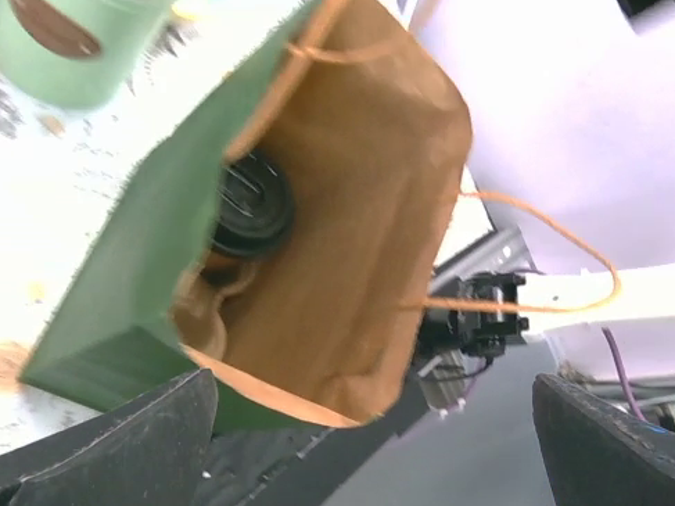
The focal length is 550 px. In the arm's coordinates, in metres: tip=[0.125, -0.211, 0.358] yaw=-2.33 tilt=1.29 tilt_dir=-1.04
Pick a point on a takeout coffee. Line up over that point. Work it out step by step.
Takeout coffee: at (252, 204)
Where the gripper would land: (48, 446)
Offset right in the image: about 0.071 m
Offset up in the image: about 0.164 m
Image right, in the arm's axes = (cos(yaw), sin(yaw)) = (cos(-2.33), sin(-2.33)) = (-0.688, -0.725)
Image up, in the arm's axes = (-sin(yaw), cos(yaw)) = (0.725, -0.688)
Move = offset right * image right + offset up * image up = 0.071 * (-0.688, -0.725) + 0.164 * (0.725, -0.688) = (0.070, -0.164) m
Target = tip + move = (0.125, -0.211) + (0.070, -0.164) = (0.195, -0.375) m
Distance to move = sqrt(0.070^2 + (-0.164)^2) = 0.178 m
Already lined up (within 0.02 m)? 0.178 >= 0.02, so no
